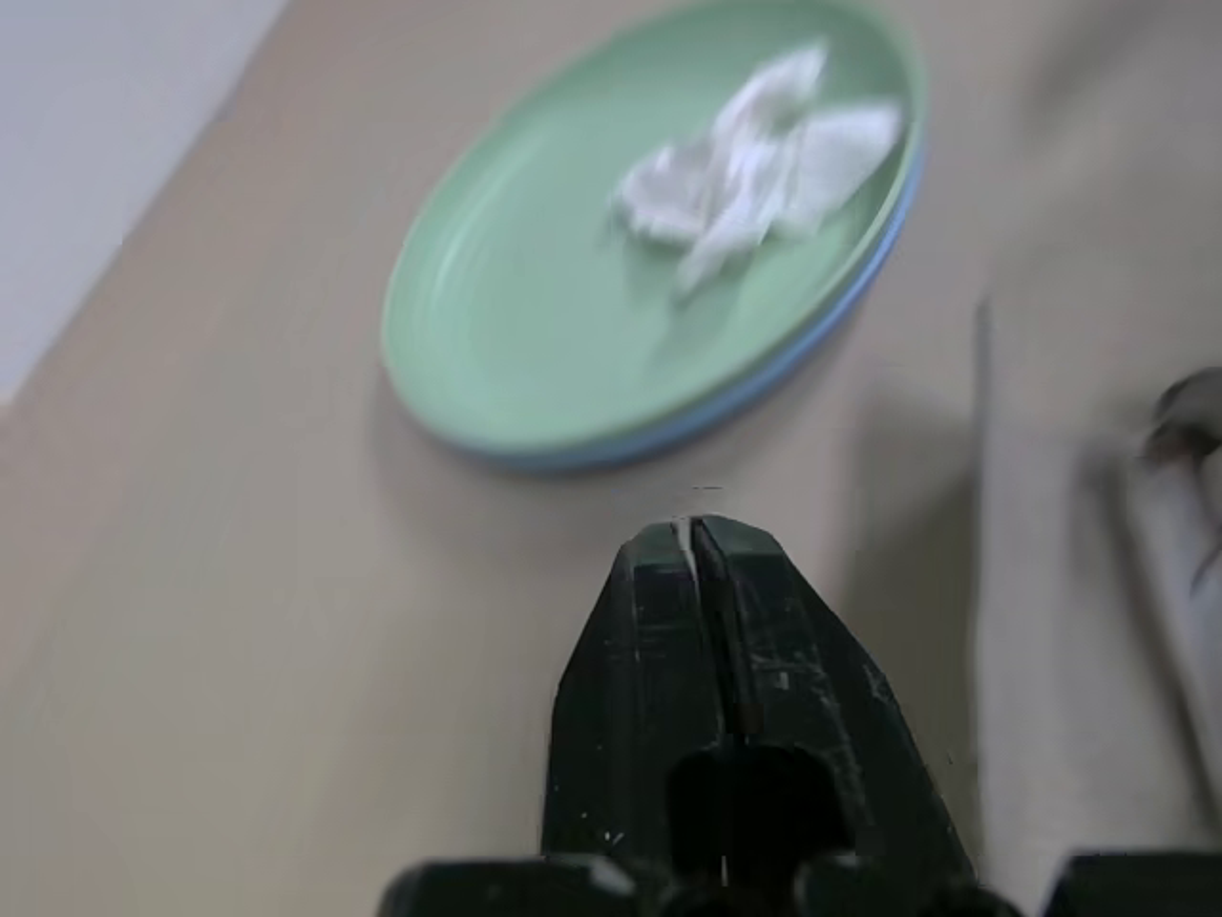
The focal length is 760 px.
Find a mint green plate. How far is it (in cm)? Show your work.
Position in the image: (537, 333)
Edge pixels: (411, 410), (893, 35)
Size in pixels = sqrt((893 - 411)^2 + (410 - 35)^2) = 611 px
Actual size ≈ 19.0 cm
Depth = focal length * actual size / size in pixels = 760 * 19.0 / 611 = 23.6 cm
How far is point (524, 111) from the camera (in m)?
0.324
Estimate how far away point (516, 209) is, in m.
0.302
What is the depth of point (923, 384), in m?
0.190
